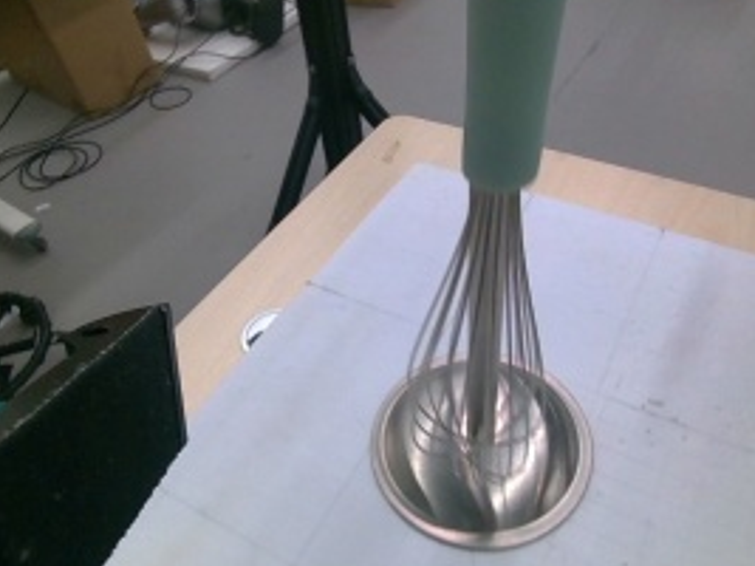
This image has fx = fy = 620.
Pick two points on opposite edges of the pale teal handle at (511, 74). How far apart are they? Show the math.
Physical size ≈ 3.0 cm
Edges: (468, 73), (550, 75)
Size in the image = √((550 − 468)² + (75 − 73)²) = 82 px
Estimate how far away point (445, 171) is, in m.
0.632
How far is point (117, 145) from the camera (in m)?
1.859
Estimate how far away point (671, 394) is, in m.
0.437
